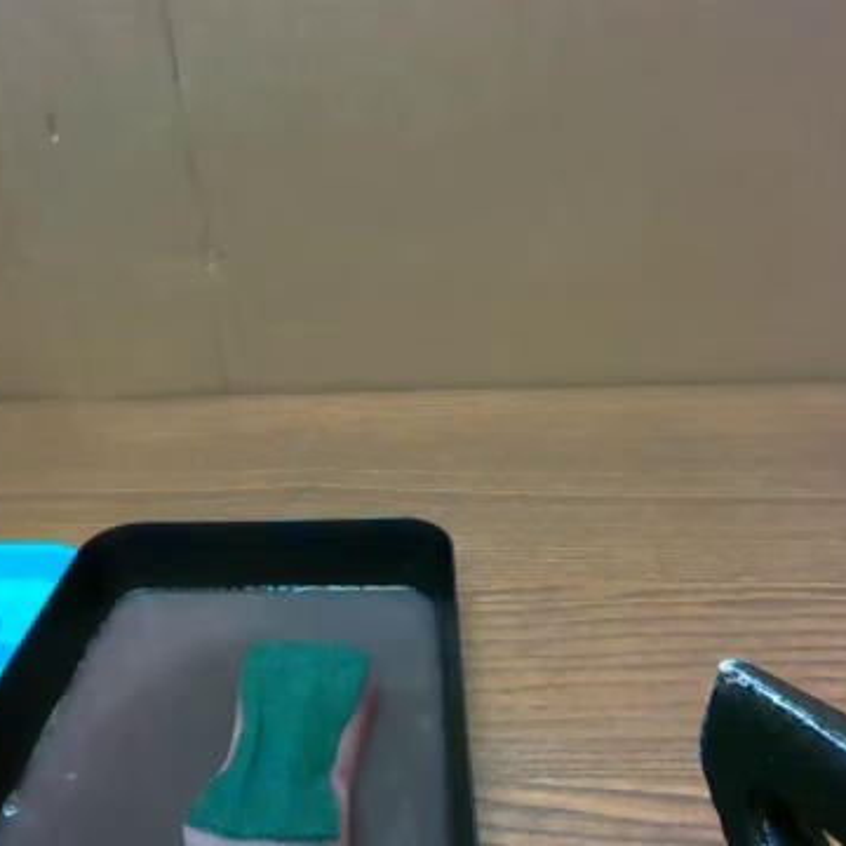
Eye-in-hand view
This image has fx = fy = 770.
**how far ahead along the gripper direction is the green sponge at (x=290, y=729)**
142 mm

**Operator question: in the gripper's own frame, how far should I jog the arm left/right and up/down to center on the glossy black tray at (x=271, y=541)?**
Left 34 mm / down 150 mm

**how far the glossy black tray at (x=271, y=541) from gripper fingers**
303 mm

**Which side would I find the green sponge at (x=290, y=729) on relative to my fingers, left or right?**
Left

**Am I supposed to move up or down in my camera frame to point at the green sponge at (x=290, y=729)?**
Down

